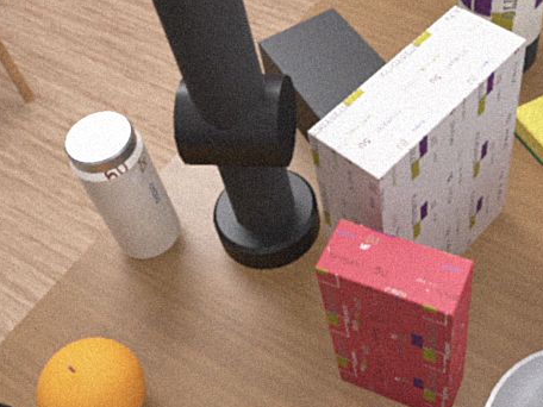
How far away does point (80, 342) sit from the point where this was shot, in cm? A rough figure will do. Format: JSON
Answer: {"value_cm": 59}
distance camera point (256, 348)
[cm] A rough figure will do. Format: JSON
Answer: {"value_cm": 63}
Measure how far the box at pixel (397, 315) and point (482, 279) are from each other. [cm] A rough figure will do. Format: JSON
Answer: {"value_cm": 20}
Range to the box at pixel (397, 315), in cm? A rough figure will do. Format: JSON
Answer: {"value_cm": 46}
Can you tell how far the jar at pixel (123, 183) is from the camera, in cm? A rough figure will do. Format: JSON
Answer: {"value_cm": 61}
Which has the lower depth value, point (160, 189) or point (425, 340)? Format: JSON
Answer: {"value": "point (425, 340)"}
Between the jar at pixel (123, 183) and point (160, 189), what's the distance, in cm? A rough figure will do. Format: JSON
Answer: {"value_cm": 5}
